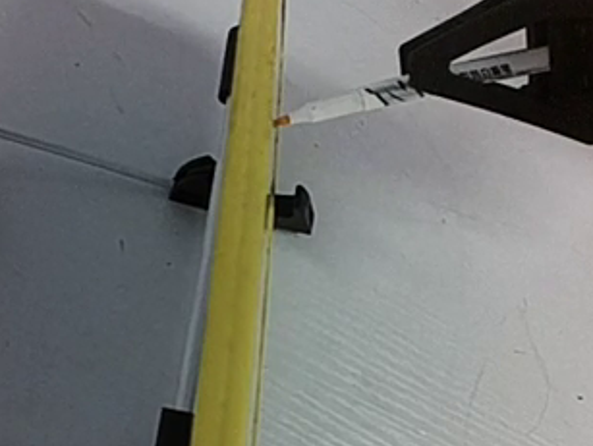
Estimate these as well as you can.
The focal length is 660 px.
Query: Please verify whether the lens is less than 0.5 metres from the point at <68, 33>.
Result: yes
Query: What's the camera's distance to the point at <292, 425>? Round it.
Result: The depth is 30 centimetres.
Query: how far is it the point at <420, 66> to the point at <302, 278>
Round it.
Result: About 14 centimetres.
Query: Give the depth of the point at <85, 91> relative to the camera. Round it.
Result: 34 centimetres from the camera.
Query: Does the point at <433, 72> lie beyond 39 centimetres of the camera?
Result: no
